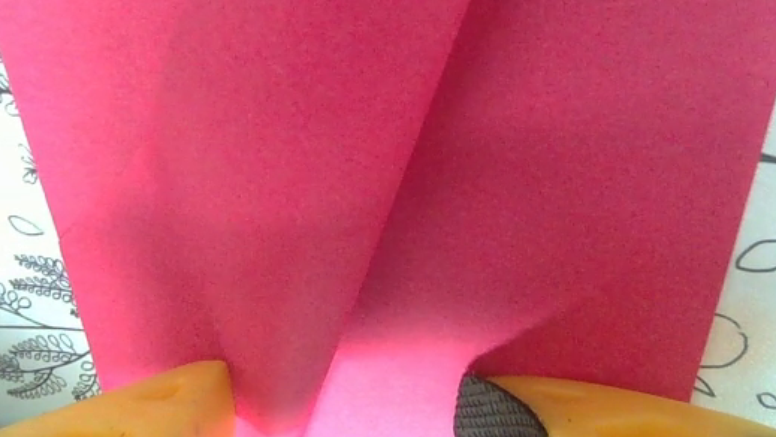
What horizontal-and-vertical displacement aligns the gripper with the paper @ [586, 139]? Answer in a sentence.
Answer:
Aligning the claw with the paper @ [586, 139] in the gripper frame takes 25 millimeters to the right and 45 millimeters up.
